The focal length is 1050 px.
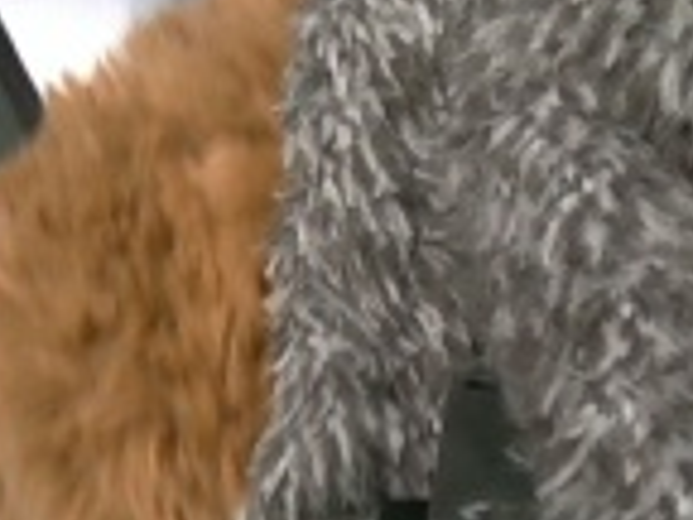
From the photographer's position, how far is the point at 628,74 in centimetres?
8.4

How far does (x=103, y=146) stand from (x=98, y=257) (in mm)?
18

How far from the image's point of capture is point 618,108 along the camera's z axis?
3.30 inches

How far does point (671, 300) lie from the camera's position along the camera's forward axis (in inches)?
2.94

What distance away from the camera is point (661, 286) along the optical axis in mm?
75

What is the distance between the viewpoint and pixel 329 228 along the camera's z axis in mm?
100

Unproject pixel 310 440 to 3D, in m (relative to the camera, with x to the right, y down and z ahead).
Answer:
(-0.003, 0.016, 0.095)

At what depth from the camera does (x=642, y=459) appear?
0.069 m

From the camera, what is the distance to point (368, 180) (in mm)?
98

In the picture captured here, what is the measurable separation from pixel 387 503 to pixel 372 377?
11 mm

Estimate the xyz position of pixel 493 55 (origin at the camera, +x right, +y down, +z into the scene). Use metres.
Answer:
(0.013, -0.017, 0.091)

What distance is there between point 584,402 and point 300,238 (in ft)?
0.126

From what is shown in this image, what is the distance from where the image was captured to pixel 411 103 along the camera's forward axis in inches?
3.86

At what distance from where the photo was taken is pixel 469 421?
86mm

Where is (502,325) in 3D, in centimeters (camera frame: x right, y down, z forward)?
(1.3, 0.5, 8.2)

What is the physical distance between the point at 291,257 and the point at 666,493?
0.049 metres

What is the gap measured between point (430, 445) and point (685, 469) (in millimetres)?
30
